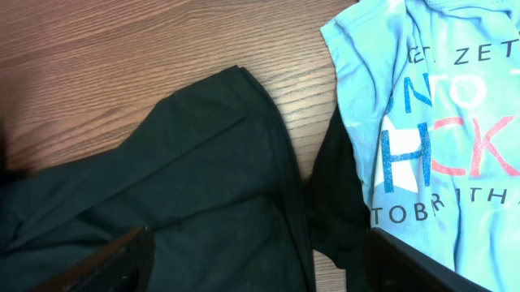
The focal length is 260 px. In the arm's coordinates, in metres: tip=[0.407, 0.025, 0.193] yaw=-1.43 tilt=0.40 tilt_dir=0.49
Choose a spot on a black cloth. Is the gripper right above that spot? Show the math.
Black cloth: at (197, 179)
Going straight down, the gripper lands at: (283, 167)
Offset right in the image ≈ -0.098 m
Offset up in the image ≈ -0.017 m
Image right, in the arm's axes = (cos(yaw), sin(yaw)) = (cos(-1.43), sin(-1.43)) = (0.140, -0.990)
Image up, in the arm's axes = (-sin(yaw), cos(yaw)) = (0.990, 0.140)
Move = offset right × image right + offset up × image up = -0.098 × (0.140, -0.990) + (-0.017) × (0.990, 0.140) = (-0.031, 0.095) m
Goal = tip + move = (0.407, 0.025) + (-0.031, 0.095) = (0.376, 0.120) m
Length of the move = √((-0.031)² + 0.095²) = 0.100 m
Lined up (within 0.02 m)? 0.100 ≥ 0.02, so no
